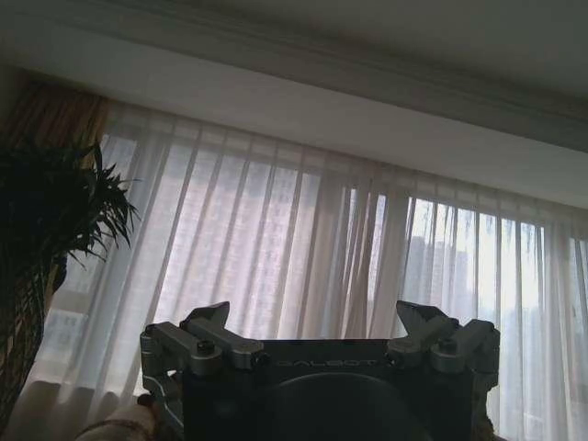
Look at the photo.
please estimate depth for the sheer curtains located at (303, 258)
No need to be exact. 2.5 meters or so.
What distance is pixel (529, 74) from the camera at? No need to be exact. About 1.8 meters from the camera.
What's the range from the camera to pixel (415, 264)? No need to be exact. It's about 2.7 meters away.
